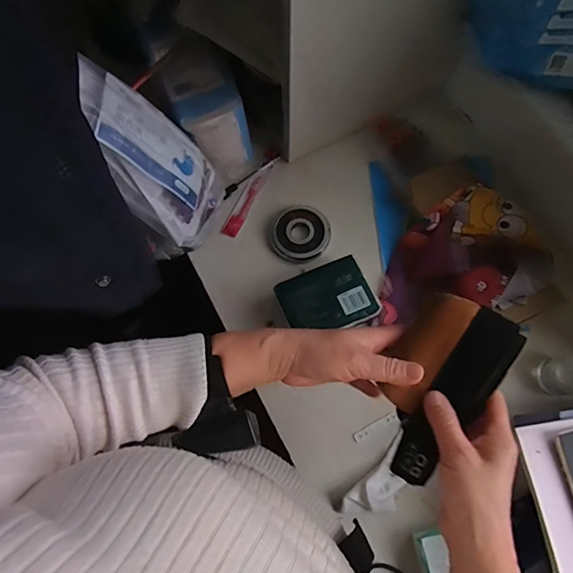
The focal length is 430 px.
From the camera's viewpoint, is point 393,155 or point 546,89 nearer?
point 546,89

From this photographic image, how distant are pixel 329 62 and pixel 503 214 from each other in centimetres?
32.0

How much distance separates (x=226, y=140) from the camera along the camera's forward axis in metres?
0.598

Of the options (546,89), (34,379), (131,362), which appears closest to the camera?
(34,379)

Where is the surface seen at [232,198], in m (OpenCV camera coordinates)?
(-0.083, -0.136, 0.660)

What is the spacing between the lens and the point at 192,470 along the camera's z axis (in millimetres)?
255

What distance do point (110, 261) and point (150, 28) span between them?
462 millimetres

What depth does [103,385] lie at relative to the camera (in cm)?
32.6

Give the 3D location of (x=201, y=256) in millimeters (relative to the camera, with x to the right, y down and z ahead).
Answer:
(-126, -44, 634)

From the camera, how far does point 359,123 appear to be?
0.686m

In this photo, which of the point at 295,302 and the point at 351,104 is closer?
the point at 295,302

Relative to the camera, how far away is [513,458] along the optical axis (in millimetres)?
352

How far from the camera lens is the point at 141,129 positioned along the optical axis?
1.267 ft

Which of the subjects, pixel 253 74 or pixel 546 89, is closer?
pixel 546 89

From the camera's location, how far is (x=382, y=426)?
1.824 ft

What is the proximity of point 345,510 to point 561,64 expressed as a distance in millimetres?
599

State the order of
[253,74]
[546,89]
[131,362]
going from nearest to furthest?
[131,362] → [546,89] → [253,74]

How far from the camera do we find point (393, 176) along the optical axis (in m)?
0.659

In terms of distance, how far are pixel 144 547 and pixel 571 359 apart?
568 millimetres

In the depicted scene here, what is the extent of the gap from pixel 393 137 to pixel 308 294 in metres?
0.304

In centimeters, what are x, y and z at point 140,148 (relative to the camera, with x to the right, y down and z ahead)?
(-13.0, -12.3, 38.0)

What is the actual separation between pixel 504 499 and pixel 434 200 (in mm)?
407

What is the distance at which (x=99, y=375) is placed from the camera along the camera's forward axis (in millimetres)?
328
